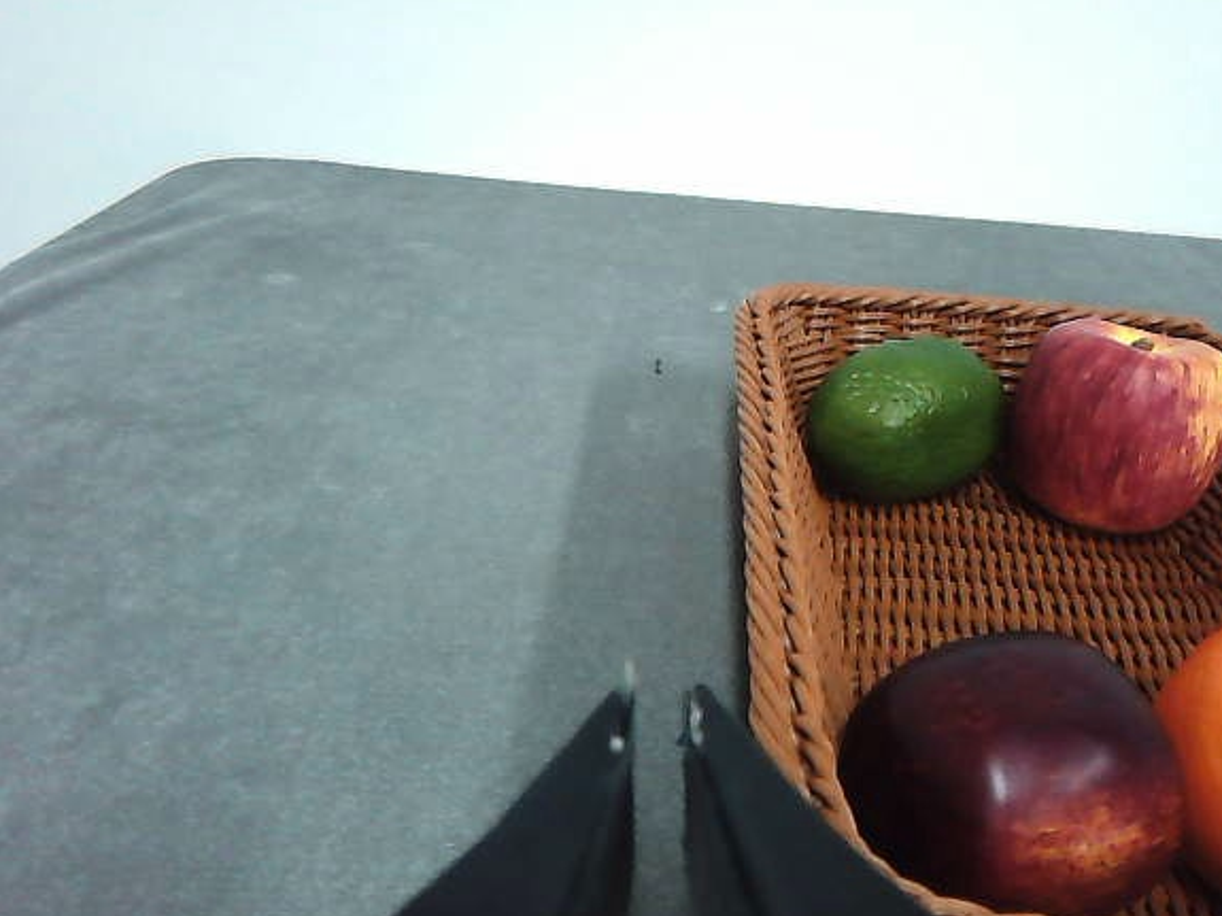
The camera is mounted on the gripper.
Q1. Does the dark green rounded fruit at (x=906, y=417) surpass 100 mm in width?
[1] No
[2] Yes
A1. 1

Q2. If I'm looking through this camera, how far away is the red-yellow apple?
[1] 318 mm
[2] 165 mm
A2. 1

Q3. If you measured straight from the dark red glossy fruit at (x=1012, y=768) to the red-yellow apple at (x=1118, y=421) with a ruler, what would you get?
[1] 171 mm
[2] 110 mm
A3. 1

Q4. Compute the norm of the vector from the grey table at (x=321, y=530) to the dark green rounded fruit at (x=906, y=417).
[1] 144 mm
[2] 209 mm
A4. 2

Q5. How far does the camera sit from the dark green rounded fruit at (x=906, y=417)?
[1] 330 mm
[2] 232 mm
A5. 1

